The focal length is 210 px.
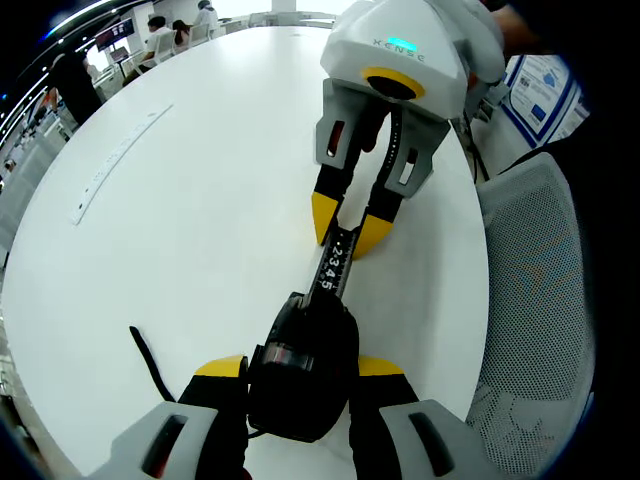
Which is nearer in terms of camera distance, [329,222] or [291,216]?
[329,222]

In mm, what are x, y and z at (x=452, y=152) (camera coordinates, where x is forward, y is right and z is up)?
(266, 250, 173)

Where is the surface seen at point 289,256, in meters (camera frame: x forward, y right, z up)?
(0.184, -0.014, -0.002)

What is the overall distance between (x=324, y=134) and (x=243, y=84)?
0.35 metres

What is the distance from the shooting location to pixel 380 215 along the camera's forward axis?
15.1 centimetres

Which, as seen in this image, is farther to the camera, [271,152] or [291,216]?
[271,152]

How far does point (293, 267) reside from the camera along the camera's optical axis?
0.592 ft

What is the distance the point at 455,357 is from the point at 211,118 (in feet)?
1.48

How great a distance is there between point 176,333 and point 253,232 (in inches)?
4.63

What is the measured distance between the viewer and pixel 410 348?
0.16 meters

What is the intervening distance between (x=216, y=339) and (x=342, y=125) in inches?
7.53

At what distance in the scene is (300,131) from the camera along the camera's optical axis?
0.818 ft

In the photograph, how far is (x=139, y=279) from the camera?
16.6 cm

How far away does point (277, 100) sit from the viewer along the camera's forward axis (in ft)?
0.93

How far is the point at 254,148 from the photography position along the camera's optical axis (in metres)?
0.23

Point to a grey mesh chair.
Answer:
[540, 301]

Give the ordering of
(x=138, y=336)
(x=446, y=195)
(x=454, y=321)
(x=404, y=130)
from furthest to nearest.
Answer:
(x=446, y=195)
(x=454, y=321)
(x=138, y=336)
(x=404, y=130)

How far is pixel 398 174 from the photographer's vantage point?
0.13 metres

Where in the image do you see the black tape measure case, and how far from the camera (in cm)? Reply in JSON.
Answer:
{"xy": [305, 344], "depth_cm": 8.2}
